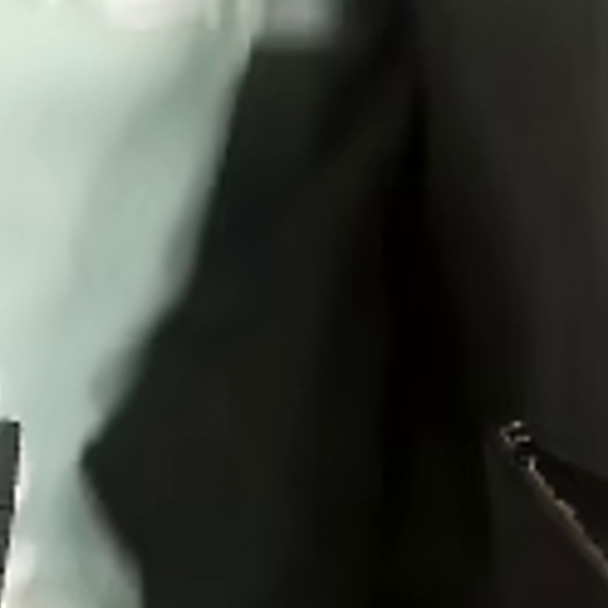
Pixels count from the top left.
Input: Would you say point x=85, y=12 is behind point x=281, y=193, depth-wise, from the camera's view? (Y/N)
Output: N.
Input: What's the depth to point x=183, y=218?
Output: 221 mm.
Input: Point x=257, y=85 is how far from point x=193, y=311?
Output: 46 mm.
